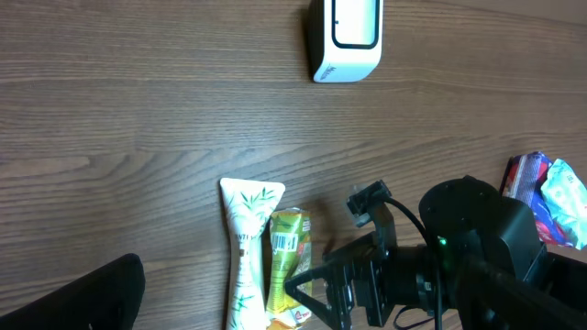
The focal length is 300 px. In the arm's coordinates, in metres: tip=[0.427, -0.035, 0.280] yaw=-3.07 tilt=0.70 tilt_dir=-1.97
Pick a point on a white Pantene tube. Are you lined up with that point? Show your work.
White Pantene tube: at (251, 197)
Going straight down, the gripper lands at: (209, 227)
Offset right in the image ≈ 0.046 m
Offset up in the image ≈ 0.037 m
Image right, in the arm's axes = (cos(yaw), sin(yaw)) = (cos(-3.07), sin(-3.07)) = (-0.997, -0.072)
Image up, in the arm's axes = (-sin(yaw), cos(yaw)) = (0.072, -0.997)
Move = offset right × image right + offset up × image up = 0.046 × (-0.997, -0.072) + 0.037 × (0.072, -0.997) = (-0.043, -0.040) m
Goal = tip + move = (0.427, -0.035) + (-0.043, -0.040) = (0.384, -0.075) m
Length of the move = √((-0.043)² + (-0.040)²) = 0.059 m
Lined up (within 0.02 m)? 0.059 ≥ 0.02, so no
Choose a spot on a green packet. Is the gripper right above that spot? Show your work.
Green packet: at (288, 314)
Going straight down, the gripper lands at: (209, 227)
Offset right in the image ≈ 0.088 m
Offset up in the image ≈ -0.097 m
Image right, in the arm's axes = (cos(yaw), sin(yaw)) = (cos(-3.07), sin(-3.07)) = (-0.997, -0.072)
Image up, in the arm's axes = (-sin(yaw), cos(yaw)) = (0.072, -0.997)
Move = offset right × image right + offset up × image up = 0.088 × (-0.997, -0.072) + (-0.097) × (0.072, -0.997) = (-0.095, 0.090) m
Goal = tip + move = (0.427, -0.035) + (-0.095, 0.090) = (0.332, 0.055) m
Length of the move = √((-0.095)² + 0.090²) = 0.131 m
Lined up (within 0.02 m)? 0.131 ≥ 0.02, so no
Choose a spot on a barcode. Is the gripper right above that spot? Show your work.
Barcode: at (284, 241)
Going straight down, the gripper lands at: (209, 227)
Offset right in the image ≈ 0.079 m
Offset up in the image ≈ -0.014 m
Image right, in the arm's axes = (cos(yaw), sin(yaw)) = (cos(-3.07), sin(-3.07)) = (-0.997, -0.072)
Image up, in the arm's axes = (-sin(yaw), cos(yaw)) = (0.072, -0.997)
Move = offset right × image right + offset up × image up = 0.079 × (-0.997, -0.072) + (-0.014) × (0.072, -0.997) = (-0.080, 0.008) m
Goal = tip + move = (0.427, -0.035) + (-0.080, 0.008) = (0.347, -0.027) m
Length of the move = √((-0.080)² + 0.008²) = 0.080 m
Lined up (within 0.02 m)? 0.080 ≥ 0.02, so no
